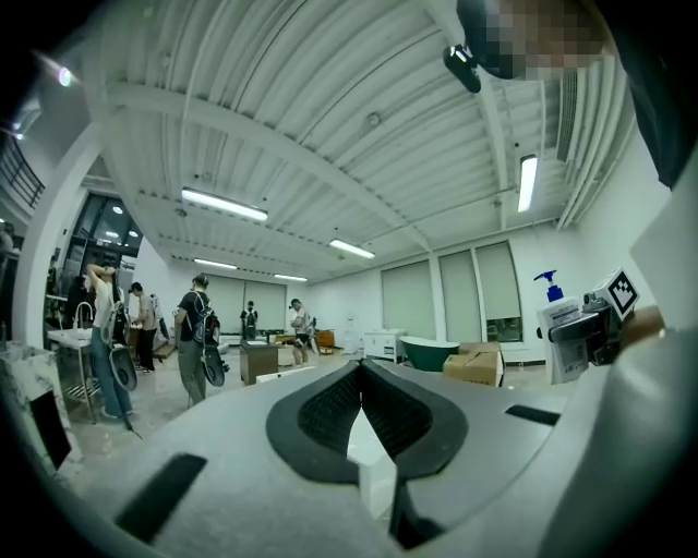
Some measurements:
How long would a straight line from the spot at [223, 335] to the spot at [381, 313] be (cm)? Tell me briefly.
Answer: Approximately 564 cm.
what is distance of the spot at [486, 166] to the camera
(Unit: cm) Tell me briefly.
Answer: Estimated at 149 cm.
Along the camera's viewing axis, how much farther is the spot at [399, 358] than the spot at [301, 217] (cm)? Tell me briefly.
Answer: 101 cm, approximately.
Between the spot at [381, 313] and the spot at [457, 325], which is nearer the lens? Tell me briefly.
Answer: The spot at [457, 325], it seems.
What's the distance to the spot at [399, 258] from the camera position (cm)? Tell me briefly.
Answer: Approximately 431 cm.
